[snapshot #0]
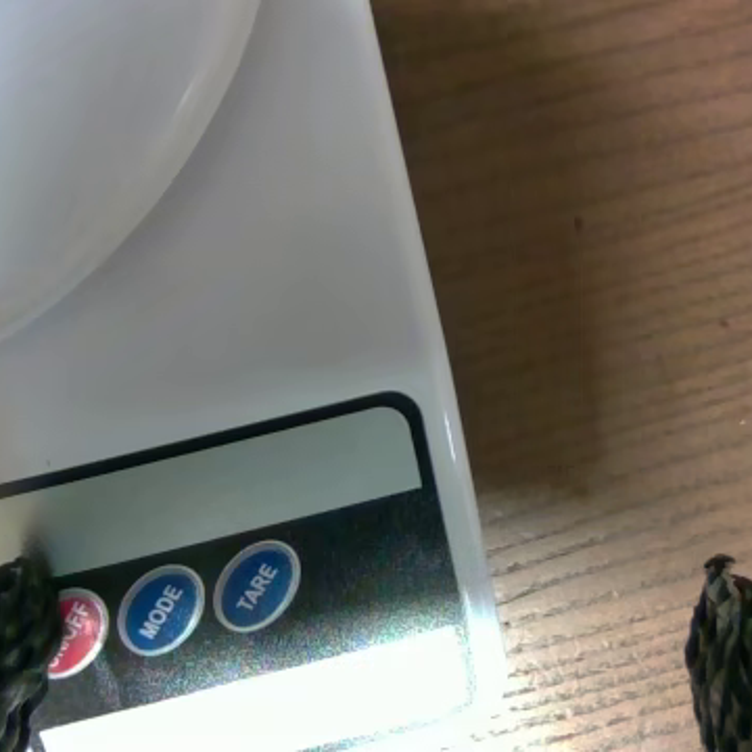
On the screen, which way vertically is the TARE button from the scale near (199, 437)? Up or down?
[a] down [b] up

[a] down

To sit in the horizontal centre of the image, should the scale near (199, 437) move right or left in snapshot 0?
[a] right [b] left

[a] right

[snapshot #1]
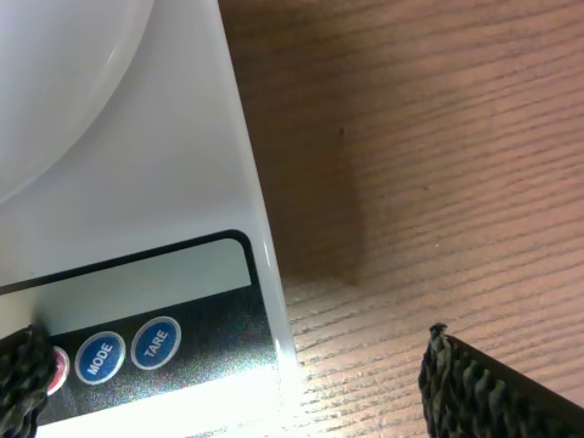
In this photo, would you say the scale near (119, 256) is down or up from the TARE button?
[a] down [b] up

[b] up

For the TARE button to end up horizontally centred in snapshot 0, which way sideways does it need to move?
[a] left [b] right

[b] right

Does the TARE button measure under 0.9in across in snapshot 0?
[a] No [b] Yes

[b] Yes

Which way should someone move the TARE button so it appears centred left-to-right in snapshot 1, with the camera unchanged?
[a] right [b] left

[a] right

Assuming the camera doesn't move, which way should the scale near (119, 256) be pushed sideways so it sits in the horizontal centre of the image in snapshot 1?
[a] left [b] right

[b] right

